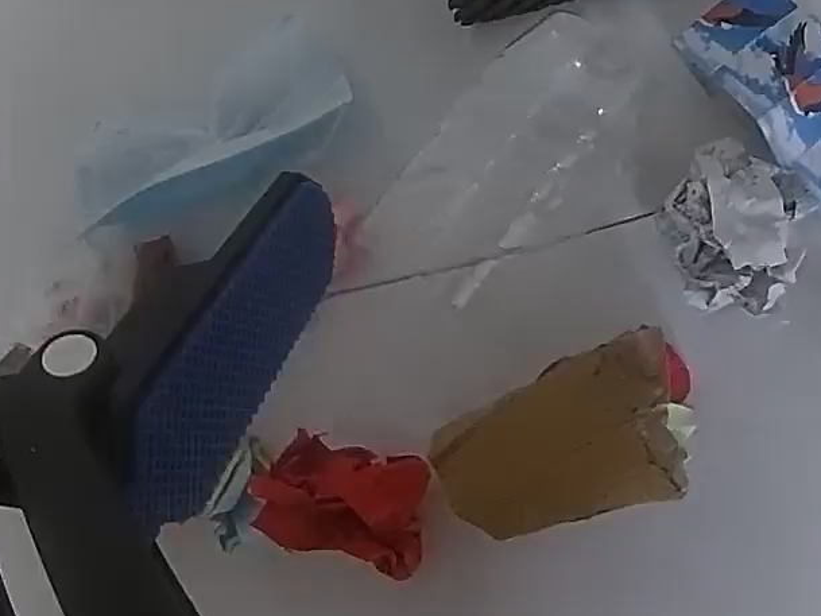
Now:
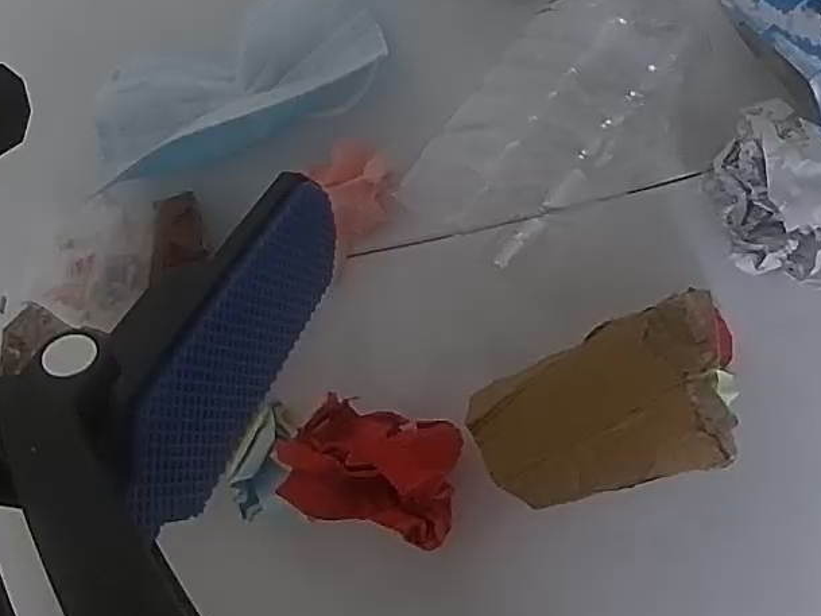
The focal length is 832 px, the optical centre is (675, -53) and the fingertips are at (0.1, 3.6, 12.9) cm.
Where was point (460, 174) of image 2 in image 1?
[420, 217]
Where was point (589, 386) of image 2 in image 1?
[544, 421]
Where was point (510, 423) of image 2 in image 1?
[469, 458]
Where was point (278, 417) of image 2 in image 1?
[254, 452]
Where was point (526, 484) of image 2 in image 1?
[488, 516]
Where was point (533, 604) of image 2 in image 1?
out of view
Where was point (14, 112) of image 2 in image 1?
out of view
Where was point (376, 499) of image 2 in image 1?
[348, 530]
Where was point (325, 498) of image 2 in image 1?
[298, 530]
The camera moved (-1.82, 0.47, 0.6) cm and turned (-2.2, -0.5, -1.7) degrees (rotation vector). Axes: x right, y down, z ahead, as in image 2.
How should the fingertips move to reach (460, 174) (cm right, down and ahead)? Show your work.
In image 1: (420, 217)
Lens distortion: too large to triangulate
Depth by eye ~ 33.2 cm
Right of the camera ~ -9.0 cm
Down from the camera ~ 9.6 cm
From the fingertips = (right, down, depth) - fingertips = (-9.0, 9.6, 33.2) - (0.1, 3.6, 12.9) = (-9.1, 6.0, 20.3) cm
Would closing now pinch that exact spot? no
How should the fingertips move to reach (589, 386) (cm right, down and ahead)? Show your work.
In image 1: (544, 421)
Lens distortion: too large to triangulate
Depth by eye ~ 23.2 cm
Right of the camera ~ -2.7 cm
Down from the camera ~ 13.7 cm
From the fingertips = (right, down, depth) - fingertips = (-2.7, 13.7, 23.2) - (0.1, 3.6, 12.9) = (-2.8, 10.1, 10.3) cm
Would closing now pinch that exact spot? no
